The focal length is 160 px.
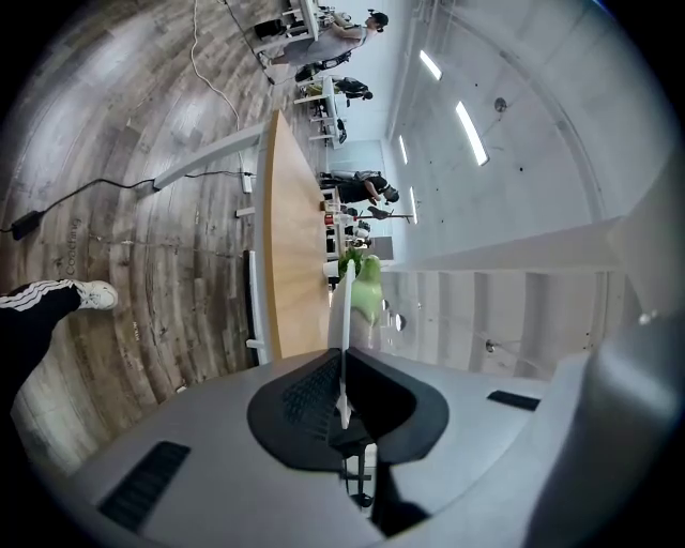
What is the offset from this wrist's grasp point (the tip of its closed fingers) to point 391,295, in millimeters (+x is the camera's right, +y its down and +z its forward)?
(2100, 988, 6614)

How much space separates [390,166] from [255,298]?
630.9 centimetres

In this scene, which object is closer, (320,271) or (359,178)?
(320,271)

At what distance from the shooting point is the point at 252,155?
1.225 metres

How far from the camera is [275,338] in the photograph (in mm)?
385

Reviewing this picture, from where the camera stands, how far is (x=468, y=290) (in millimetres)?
3183

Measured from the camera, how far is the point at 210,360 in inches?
30.66

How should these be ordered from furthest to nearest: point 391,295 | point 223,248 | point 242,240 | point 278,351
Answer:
point 391,295 > point 242,240 > point 223,248 > point 278,351

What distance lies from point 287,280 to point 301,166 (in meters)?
0.490

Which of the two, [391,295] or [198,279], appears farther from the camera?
[391,295]

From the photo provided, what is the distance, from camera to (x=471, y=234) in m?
3.030

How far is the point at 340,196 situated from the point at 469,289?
343.4 centimetres

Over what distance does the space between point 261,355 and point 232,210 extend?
1.220 meters

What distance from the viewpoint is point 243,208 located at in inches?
46.95

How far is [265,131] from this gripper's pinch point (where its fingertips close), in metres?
0.602

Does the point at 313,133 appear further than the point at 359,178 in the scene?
Yes

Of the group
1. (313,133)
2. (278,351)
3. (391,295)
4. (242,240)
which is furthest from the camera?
(391,295)

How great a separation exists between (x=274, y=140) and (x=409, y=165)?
646.1 centimetres

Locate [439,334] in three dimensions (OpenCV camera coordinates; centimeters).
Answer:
(288.6, 186.7, 419.9)

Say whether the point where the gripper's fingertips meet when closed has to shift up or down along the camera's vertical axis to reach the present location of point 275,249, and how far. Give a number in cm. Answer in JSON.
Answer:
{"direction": "up", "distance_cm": 11.0}

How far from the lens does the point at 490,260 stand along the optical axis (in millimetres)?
1061

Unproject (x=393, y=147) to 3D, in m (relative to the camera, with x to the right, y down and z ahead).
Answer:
(1.960, -4.780, 5.130)

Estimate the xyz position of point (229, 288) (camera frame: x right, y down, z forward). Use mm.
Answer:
(-823, 123, 1041)

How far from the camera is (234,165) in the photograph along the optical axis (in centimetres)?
103.2

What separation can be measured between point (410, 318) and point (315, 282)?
6.249 m

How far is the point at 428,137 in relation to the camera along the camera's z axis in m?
3.901

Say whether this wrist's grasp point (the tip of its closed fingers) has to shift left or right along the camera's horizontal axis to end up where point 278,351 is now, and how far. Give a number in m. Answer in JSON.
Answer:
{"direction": "left", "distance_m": 0.175}
